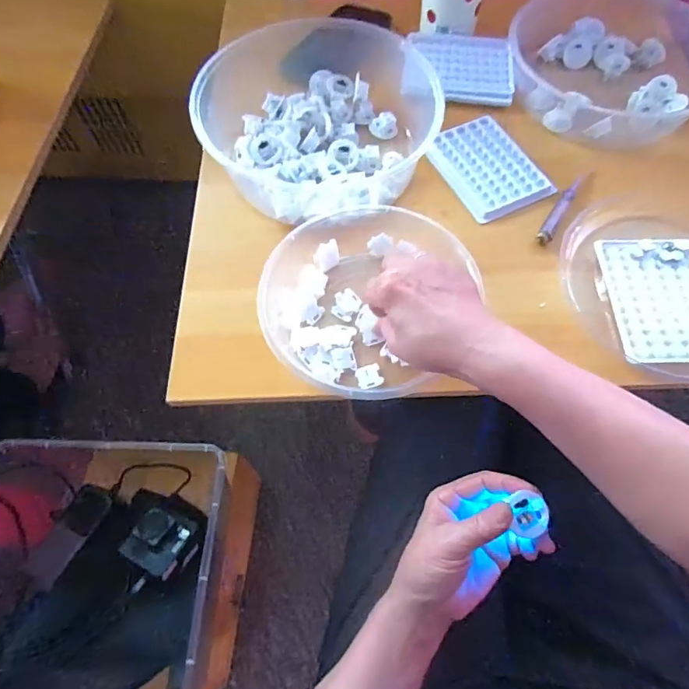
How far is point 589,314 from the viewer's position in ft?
1.409

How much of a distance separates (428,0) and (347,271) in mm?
375

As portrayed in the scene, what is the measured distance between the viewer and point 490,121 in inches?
21.31

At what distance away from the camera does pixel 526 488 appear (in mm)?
356

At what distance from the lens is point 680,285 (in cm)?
43.8

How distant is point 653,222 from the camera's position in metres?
0.481

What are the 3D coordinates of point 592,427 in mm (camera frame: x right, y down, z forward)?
(159, 53, 302)

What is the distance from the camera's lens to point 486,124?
1.773ft

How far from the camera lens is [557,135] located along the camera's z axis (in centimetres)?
54.0

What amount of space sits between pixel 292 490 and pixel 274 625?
0.744ft

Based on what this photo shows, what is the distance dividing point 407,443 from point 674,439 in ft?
2.175

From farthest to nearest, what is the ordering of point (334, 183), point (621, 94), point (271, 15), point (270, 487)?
point (270, 487)
point (271, 15)
point (621, 94)
point (334, 183)

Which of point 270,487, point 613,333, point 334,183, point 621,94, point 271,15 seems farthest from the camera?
point 270,487

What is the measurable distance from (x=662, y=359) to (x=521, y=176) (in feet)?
0.760

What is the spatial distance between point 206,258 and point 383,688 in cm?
40.4

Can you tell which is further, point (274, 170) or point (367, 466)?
point (367, 466)

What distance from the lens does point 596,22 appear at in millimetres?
584

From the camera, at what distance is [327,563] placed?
2.896 ft

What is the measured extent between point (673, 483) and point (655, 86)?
48.5 centimetres

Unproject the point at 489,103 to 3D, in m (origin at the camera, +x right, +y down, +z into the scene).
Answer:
(0.172, -0.284, 0.563)

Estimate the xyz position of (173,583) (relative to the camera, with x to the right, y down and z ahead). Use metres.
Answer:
(-0.219, 0.308, 0.618)

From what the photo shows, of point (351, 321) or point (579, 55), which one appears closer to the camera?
point (351, 321)

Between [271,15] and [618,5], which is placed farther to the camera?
[271,15]
